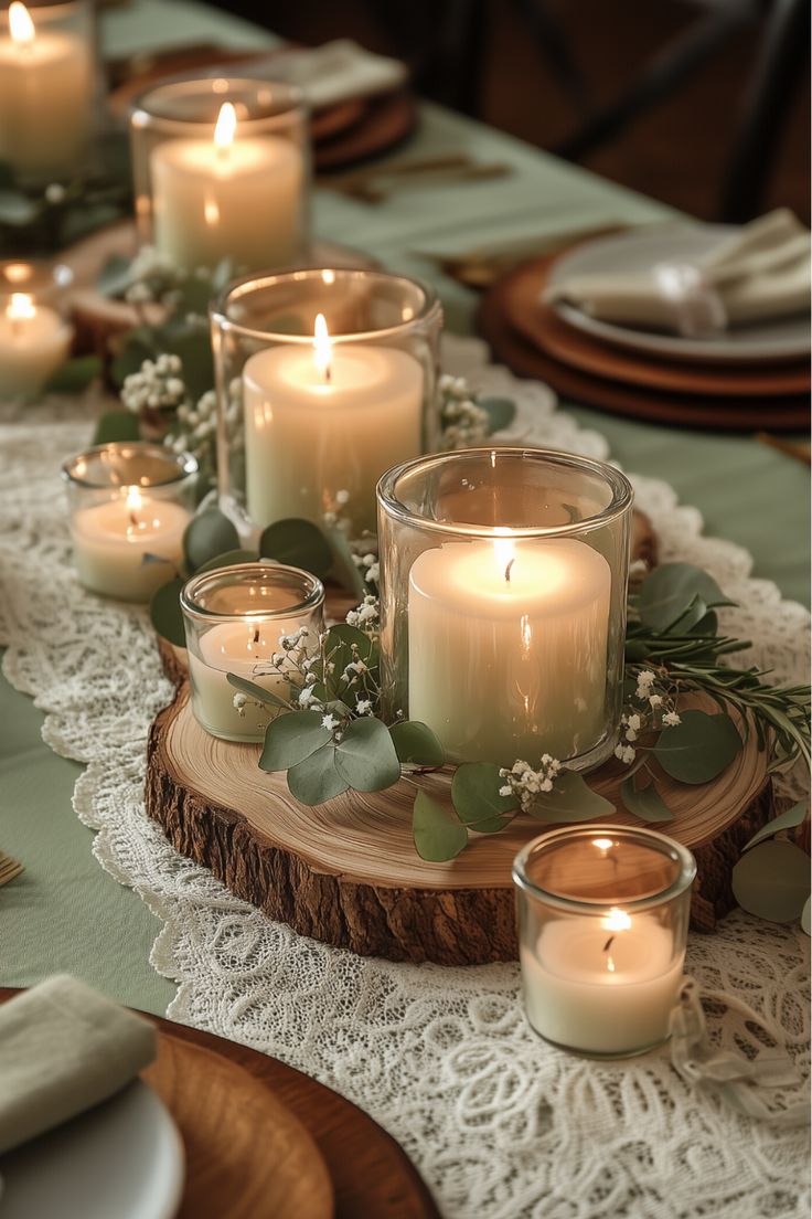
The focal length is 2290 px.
Prompt: How wide do my fingers need to spread to hold the glass candle holder at (506, 602)? (Unit: inches) Just the number.
Response: 3.9

Prompt: If you measured the wood slice centerpiece at (375, 844) with a tape, what would you get along its longest side? (Unit: inches) Just the number.
Response: 9.3

Prompt: What would the glass rim at (517, 530) measure tip to tip? (Unit: inches) Just the number.
Response: 4.1

Prompt: Does a 4 in opening suffice to grasp the white pillar candle at (509, 647) across its width?
Response: yep

Prompt: I'd like to know the width of the small votive candle at (602, 935). (Unit: inches) Just the number.
Response: 2.4

Prompt: How far away from the viewer does the glass candle holder at (506, 602) sit? (Unit: inches) Just the number.
Response: 35.9

Prompt: Guess how far the wood slice centerpiece at (375, 844) is from the lens. (Unit: inches) Just the number.
Response: 36.1

